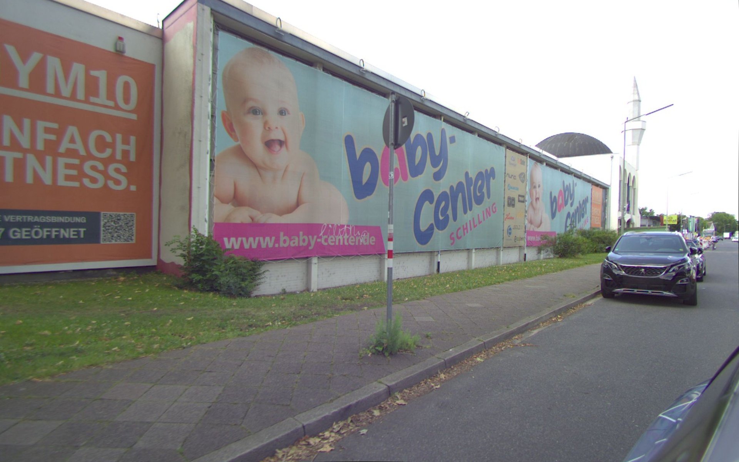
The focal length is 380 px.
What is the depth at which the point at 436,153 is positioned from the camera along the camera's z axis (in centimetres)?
1771

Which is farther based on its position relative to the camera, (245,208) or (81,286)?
(245,208)

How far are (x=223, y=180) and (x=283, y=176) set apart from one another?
1.91 metres

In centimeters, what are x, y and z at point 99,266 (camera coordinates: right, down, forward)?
(-683, 100, 983)

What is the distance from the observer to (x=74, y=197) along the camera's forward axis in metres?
9.44

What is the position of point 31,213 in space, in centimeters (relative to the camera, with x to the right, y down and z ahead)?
(-768, -30, 881)

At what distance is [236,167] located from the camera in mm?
10416

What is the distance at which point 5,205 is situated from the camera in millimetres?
8499

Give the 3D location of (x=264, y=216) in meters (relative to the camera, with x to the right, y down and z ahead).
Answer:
(-2.91, -0.28, 11.11)

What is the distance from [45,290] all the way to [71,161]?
3.36m

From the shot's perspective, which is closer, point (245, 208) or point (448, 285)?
point (448, 285)

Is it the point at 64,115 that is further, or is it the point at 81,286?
the point at 64,115

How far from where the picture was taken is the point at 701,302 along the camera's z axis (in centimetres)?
847

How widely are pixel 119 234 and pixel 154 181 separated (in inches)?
65.1

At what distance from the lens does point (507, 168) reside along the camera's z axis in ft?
77.8

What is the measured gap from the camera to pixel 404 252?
54.3 feet

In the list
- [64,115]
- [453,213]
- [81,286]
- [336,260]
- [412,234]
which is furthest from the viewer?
[453,213]

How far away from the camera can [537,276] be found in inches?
483

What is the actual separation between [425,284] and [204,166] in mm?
6286

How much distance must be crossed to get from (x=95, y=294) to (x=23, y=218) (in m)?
3.09

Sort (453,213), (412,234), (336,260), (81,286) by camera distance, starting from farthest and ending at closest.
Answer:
(453,213) > (412,234) > (336,260) > (81,286)

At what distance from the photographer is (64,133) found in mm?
9248

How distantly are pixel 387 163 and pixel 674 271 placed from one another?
958 centimetres
